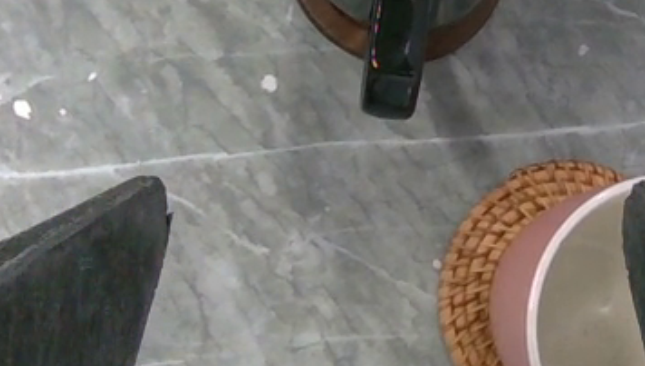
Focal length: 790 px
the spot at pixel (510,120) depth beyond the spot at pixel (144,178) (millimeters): 163
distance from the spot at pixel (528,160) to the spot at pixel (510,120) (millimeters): 18
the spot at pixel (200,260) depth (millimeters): 313
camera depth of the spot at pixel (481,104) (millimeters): 316
